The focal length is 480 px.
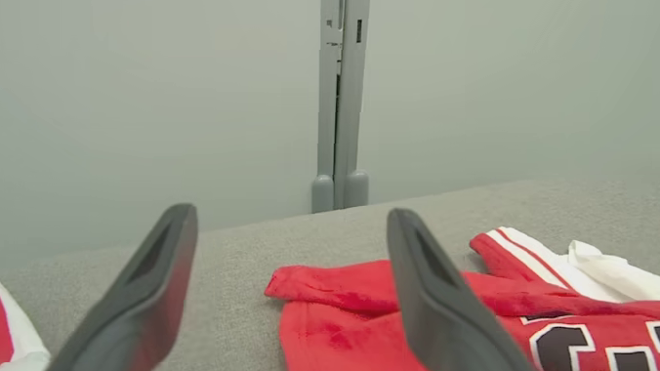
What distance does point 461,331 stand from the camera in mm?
77

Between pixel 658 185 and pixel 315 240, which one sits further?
pixel 658 185

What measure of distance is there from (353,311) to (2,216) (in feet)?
2.020

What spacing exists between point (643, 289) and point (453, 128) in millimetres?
612

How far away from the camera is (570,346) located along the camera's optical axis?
0.800 feet

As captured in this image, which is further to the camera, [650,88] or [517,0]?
[650,88]

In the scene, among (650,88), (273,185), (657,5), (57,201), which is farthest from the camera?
(650,88)

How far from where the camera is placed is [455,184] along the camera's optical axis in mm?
961

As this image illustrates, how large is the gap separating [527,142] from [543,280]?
2.315ft

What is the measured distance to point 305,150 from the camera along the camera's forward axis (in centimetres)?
81.8

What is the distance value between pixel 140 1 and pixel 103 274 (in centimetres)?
42.0

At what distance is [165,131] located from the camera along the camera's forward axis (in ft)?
2.330

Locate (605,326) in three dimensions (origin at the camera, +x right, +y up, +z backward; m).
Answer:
(0.137, -0.071, -0.249)

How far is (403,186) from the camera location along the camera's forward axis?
0.921 meters

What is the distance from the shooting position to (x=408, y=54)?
81.0cm

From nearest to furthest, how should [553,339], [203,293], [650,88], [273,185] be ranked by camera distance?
[553,339]
[203,293]
[273,185]
[650,88]

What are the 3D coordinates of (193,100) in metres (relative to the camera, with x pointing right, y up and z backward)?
(-0.205, 0.129, -0.709)

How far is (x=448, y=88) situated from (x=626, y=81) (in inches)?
16.14

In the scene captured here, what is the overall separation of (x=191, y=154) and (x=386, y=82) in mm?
343

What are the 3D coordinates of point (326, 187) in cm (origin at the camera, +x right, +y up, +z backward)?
(-0.6, -0.5, -85.6)

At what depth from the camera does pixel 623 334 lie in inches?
9.59

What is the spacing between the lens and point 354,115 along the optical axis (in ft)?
2.704
